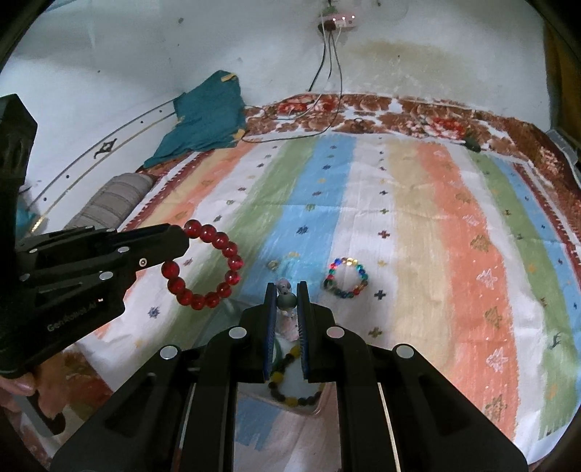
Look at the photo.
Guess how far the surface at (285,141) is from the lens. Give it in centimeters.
70.8 cm
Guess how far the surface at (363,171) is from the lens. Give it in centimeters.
50.1 cm
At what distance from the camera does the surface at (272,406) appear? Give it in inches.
7.6 in
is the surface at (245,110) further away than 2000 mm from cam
nope
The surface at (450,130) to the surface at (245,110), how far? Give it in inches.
37.2 in
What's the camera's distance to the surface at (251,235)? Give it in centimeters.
40.8 cm
